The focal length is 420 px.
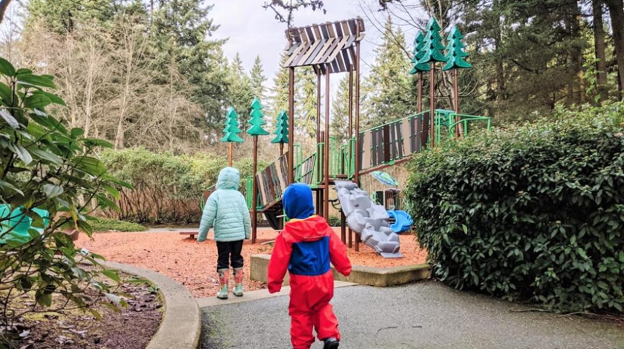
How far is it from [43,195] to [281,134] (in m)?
10.6

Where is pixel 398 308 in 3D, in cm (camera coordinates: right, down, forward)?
(96, 149, 464)

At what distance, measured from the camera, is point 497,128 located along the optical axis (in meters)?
5.30

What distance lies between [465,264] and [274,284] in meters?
3.02

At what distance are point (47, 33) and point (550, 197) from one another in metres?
24.1

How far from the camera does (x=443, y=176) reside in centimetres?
545

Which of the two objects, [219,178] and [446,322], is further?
[219,178]

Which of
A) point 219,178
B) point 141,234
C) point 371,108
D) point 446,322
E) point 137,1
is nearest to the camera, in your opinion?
point 446,322

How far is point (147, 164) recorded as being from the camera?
57.5 ft

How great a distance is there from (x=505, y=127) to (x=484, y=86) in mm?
21810

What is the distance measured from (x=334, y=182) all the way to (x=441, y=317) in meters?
5.52

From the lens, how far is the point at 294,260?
3127 mm

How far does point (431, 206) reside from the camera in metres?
5.54

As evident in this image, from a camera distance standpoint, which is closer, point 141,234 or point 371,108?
point 141,234

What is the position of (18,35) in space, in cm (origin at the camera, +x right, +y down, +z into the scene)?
(-1211, -573, 1725)

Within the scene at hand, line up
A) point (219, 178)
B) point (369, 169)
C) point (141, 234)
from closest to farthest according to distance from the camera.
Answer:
point (219, 178), point (369, 169), point (141, 234)

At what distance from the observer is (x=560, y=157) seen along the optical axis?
4430mm

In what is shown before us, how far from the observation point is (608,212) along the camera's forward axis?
4.12 m

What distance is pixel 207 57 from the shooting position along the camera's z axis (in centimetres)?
3139

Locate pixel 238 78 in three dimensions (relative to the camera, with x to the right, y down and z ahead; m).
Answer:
(-7.58, -9.86, 42.81)

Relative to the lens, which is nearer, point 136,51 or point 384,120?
point 136,51

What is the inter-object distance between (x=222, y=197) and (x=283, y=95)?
37.8 metres

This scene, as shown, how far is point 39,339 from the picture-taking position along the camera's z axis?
277cm
